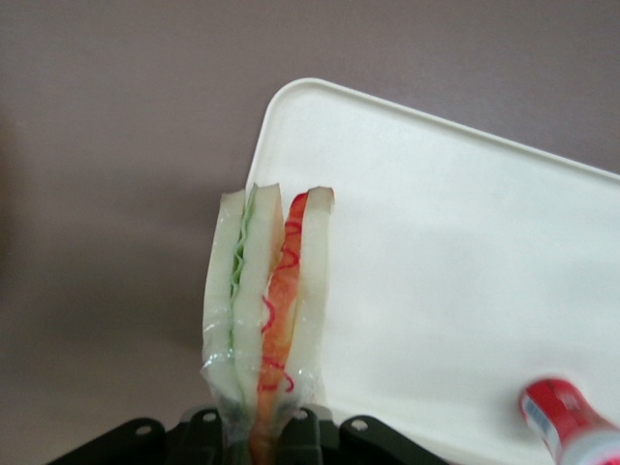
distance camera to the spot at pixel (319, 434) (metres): 0.105
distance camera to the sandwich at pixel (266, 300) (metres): 0.134
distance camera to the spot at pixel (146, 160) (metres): 0.311
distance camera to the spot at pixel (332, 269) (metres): 0.313
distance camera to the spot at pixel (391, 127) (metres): 0.289
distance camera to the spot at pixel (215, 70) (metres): 0.293
